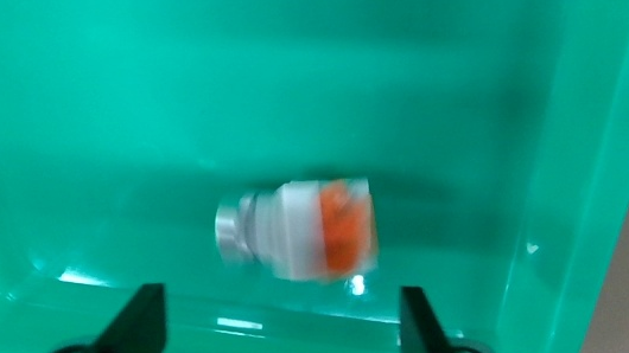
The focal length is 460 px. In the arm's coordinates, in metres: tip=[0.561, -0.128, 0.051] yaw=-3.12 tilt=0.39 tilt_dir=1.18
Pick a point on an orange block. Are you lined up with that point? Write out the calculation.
Orange block: at (309, 228)
Spot straight below the gripper: (303, 231)
Gap right in the image: about 0.002 m
Gap up in the image: about 0.001 m
Image right, in the arm's axes = (cos(yaw), sin(yaw)) = (cos(-3.12), sin(-3.12)) = (-1.000, -0.022)
Image up, in the arm's axes = (-sin(yaw), cos(yaw)) = (0.022, -1.000)
Move = gap right * image right + gap up * image up = 0.002 * (-1.000, -0.022) + 0.001 * (0.022, -1.000) = (-0.002, -0.001) m
Goal = tip + move = (0.561, -0.128) + (-0.002, -0.001) = (0.559, -0.129) m
Length of the move = sqrt((-0.002)^2 + (-0.001)^2) = 0.002 m
Lined up (within 0.02 m)? 0.002 < 0.02, so yes
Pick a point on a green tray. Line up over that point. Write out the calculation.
Green tray: at (284, 15)
Spot straight below the gripper: (303, 231)
Gap right in the image: about -0.009 m
Gap up in the image: about 0.088 m
Image right, in the arm's axes = (cos(yaw), sin(yaw)) = (cos(-3.12), sin(-3.12)) = (-1.000, -0.022)
Image up, in the arm's axes = (-sin(yaw), cos(yaw)) = (0.022, -1.000)
Move = gap right * image right + gap up * image up = -0.009 * (-1.000, -0.022) + 0.088 * (0.022, -1.000) = (0.011, -0.088) m
Goal = tip + move = (0.561, -0.128) + (0.011, -0.088) = (0.572, -0.216) m
Length of the move = sqrt(0.011^2 + (-0.088)^2) = 0.089 m
Lined up before the move (within 0.02 m)? 0.089 >= 0.02, so no
